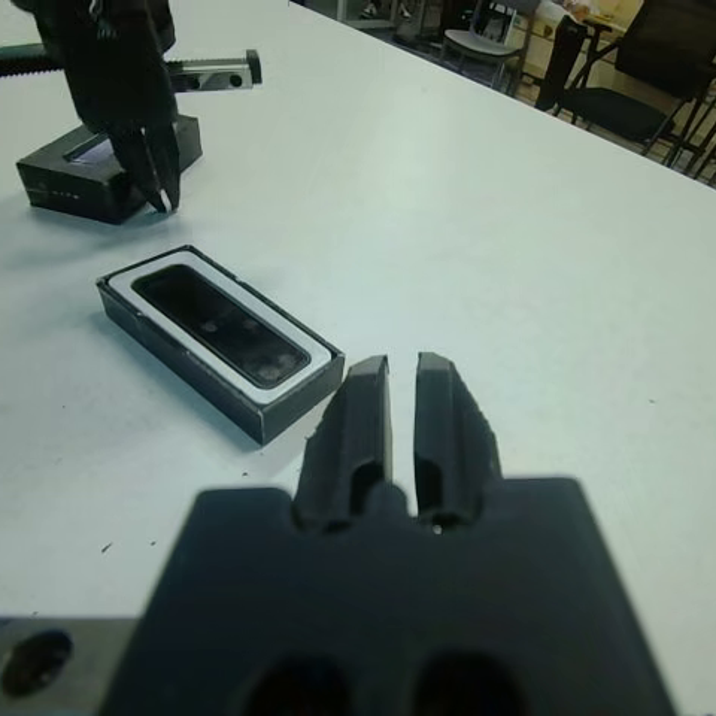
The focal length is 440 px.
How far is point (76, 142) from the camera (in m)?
0.259
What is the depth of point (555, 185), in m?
0.426
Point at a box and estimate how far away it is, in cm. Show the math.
Pixel: (132, 300)
Edges: (181, 377), (255, 289)
Span in the image = sqrt((255 - 181)**2 + (377 - 289)**2) = 115 px
True span ~ 5.3 cm
Depth = focal length * true span / span in the image = 440 * 5.3 / 115 = 20.3 cm
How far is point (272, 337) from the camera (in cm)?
19.5
